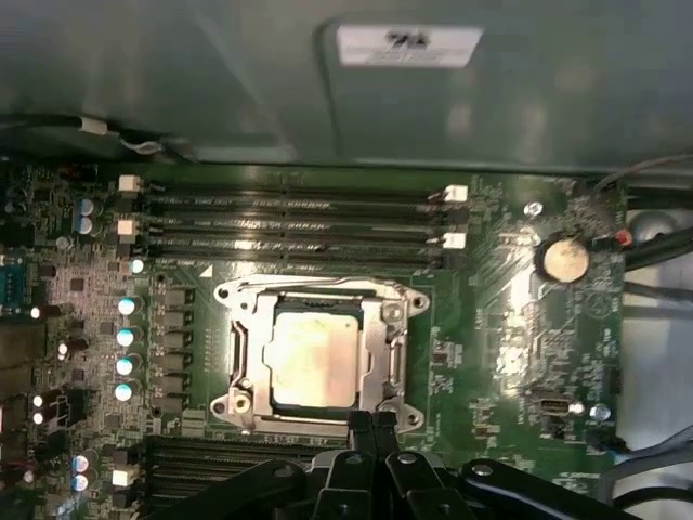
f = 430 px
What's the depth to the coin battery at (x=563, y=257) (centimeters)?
19.6 cm.

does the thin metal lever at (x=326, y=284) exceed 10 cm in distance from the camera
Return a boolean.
True

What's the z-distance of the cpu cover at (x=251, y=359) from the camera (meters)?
0.203 m.

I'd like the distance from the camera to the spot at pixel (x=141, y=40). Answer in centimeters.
10.1 cm.

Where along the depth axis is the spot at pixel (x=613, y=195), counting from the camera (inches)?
7.9 in.

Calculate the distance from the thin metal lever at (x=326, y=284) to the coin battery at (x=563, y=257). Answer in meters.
0.110 m.

